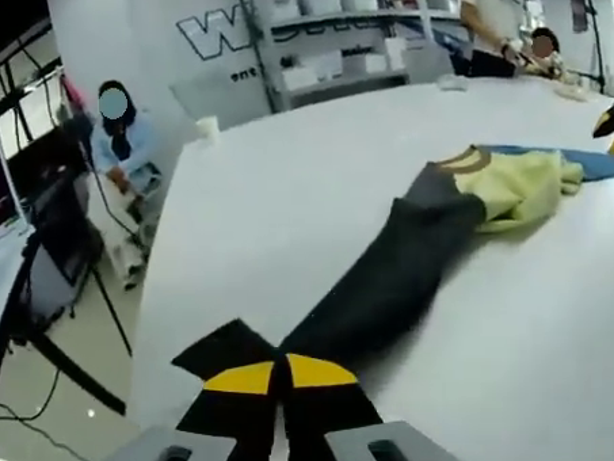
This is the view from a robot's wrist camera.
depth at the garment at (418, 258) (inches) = 10
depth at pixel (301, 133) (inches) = 28
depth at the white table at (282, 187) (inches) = 18
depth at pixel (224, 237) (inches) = 14
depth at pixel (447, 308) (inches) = 8
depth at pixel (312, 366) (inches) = 4
